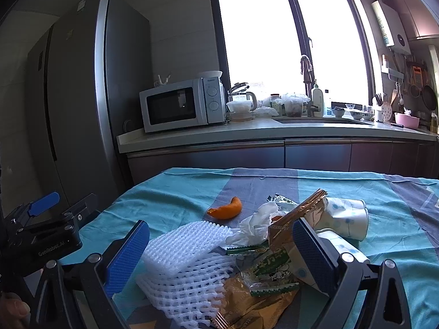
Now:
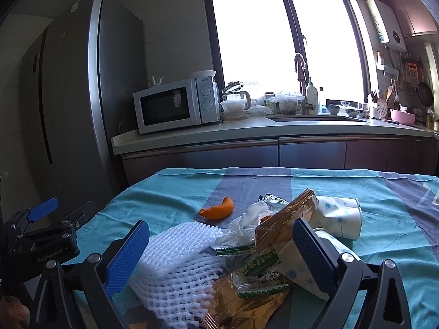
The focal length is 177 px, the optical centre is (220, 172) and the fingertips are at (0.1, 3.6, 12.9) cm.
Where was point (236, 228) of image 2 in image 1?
[246, 227]
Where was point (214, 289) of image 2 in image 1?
[224, 288]
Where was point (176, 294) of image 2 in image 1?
[187, 293]
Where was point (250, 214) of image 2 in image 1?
[261, 214]
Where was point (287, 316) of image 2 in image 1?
[296, 314]
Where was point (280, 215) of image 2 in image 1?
[293, 214]
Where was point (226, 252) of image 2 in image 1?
[237, 251]
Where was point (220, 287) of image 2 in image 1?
[230, 286]
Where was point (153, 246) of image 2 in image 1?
[163, 245]
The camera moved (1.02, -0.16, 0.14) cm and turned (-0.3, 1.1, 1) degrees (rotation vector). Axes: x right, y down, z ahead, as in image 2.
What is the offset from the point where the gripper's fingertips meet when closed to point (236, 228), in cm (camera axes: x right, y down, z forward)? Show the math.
In image 1: (246, 227)
Lens distortion: small
Without the rotation = (246, 227) rotated by (0.3, -1.1, -1) degrees = (243, 225)
Shift in x = 243 - 236 = 7 px, too small to triangulate
Depth ≈ 21.1 cm
Right of the camera ≈ 2.0 cm
Down from the camera ≈ 6.9 cm
From the fingertips = (right, down, depth) - fingertips = (2.0, 6.9, 21.1) - (0.1, 3.6, 12.9) = (1.9, 3.3, 8.2) cm
If I closed now, would that point be between the fingertips? no
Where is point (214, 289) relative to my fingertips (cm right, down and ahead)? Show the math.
In image 1: (224, 288)
Lens distortion: too large to triangulate
Depth ≈ 15.5 cm
Right of the camera ≈ -0.6 cm
Down from the camera ≈ 12.2 cm
From the fingertips = (right, down, depth) - fingertips = (-0.6, 12.2, 15.5) - (0.1, 3.6, 12.9) = (-0.7, 8.6, 2.6) cm
If I closed now, would that point be between the fingertips? no
